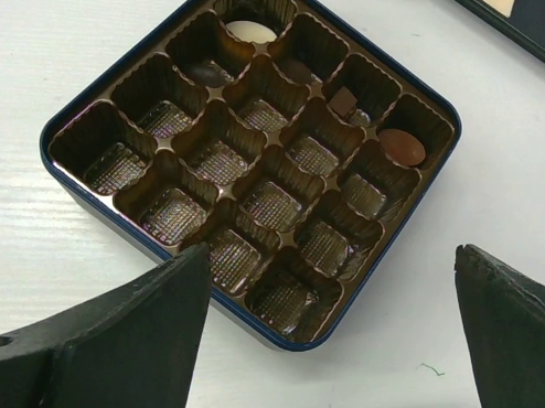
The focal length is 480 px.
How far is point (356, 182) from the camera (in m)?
0.33
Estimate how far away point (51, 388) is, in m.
0.07
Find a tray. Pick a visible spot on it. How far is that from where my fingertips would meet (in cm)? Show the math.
Where the fingertips would meet: at (331, 254), depth ≈ 15.0 cm
Tray: at (249, 188), depth ≈ 29.8 cm
Forward = object depth − fingertip depth = 29.8 − 15.0 = 14.8 cm
Right of the fingertips ≈ -5.2 cm
Down from the fingertips ≈ -2.4 cm
Distance = √(forward² + right² + down²) = √(14.8² + (-5.2)² + (-2.4)²) = 15.9 cm
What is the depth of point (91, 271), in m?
0.28
